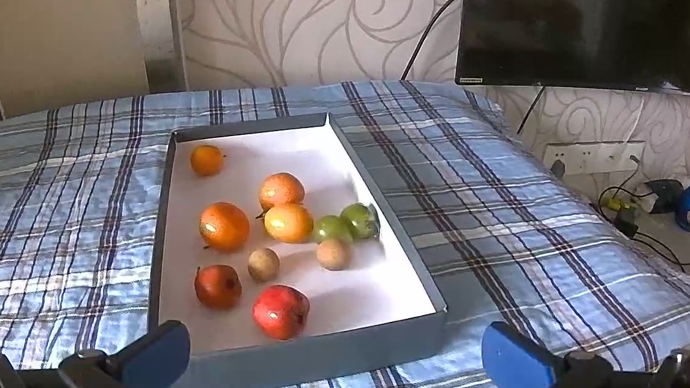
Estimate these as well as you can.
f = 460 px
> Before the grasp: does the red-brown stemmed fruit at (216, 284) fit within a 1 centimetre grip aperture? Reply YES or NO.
NO
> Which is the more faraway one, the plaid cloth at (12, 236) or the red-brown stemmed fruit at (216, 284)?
The plaid cloth
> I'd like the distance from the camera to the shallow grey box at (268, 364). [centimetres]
24.9 centimetres
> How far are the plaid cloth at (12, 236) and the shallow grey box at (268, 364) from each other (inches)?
12.9 inches
